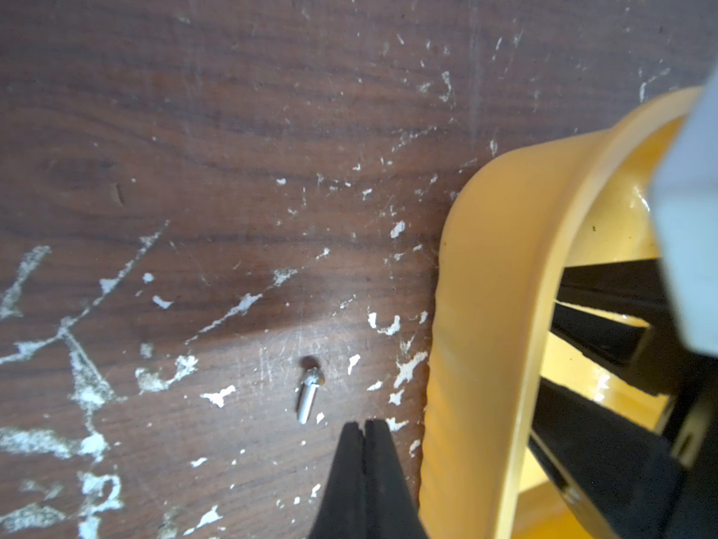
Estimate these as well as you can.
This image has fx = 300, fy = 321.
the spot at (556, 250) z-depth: 7 cm.
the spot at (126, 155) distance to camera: 9 cm.
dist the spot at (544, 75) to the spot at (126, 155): 17 cm.
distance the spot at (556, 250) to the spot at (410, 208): 6 cm.
